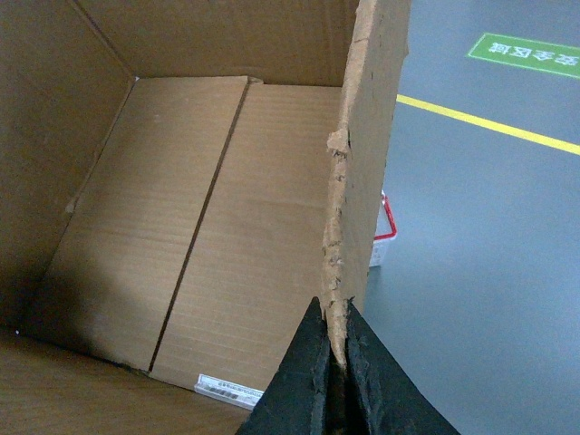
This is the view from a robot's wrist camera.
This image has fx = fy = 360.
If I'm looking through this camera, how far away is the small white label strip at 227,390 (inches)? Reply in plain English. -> I'd estimate 10.2 inches.
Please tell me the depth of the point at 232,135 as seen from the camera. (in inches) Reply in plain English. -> Depth: 13.8 inches.
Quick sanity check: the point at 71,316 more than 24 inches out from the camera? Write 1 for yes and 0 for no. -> 0
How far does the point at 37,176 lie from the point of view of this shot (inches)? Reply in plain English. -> Maybe 12.5 inches.
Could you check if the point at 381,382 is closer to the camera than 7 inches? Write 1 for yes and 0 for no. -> 1
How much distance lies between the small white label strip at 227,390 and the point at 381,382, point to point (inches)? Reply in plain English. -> Straight line: 8.7 inches.
